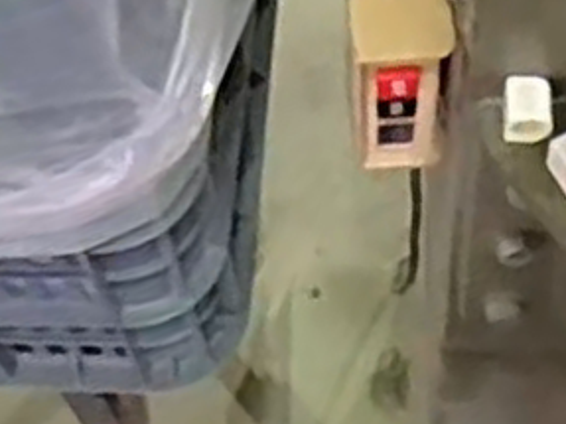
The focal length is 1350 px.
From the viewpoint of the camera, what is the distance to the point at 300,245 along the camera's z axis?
160.8 cm

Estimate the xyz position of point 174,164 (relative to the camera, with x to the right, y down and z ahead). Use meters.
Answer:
(-0.047, -0.020, 0.589)

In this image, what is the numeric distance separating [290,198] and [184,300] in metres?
0.907

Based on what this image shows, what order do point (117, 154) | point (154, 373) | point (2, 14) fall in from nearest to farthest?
point (2, 14) → point (117, 154) → point (154, 373)

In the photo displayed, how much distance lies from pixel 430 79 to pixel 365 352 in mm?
771

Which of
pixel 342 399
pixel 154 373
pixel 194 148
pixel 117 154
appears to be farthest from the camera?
pixel 342 399

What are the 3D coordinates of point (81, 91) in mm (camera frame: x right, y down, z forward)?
(-72, -43, 494)

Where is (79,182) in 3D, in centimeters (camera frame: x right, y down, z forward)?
(-8.1, -1.2, 54.8)

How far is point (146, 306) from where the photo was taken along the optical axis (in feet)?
2.319

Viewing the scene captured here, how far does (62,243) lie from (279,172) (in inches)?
39.80

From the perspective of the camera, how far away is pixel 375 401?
137.0 cm

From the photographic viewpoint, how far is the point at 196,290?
0.706 m

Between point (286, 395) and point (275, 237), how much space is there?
21.7cm

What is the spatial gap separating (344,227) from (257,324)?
17.1cm

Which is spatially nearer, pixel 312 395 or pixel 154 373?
pixel 154 373

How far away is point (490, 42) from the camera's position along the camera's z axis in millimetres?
579

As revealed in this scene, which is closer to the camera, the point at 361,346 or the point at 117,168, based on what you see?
the point at 117,168

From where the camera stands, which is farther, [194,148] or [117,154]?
[194,148]

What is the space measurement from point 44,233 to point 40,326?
139mm

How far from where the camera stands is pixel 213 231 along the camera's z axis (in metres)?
0.701

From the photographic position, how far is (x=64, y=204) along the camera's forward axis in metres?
0.561

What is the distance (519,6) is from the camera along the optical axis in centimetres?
56.2

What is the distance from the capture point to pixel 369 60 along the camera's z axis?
2.099 feet
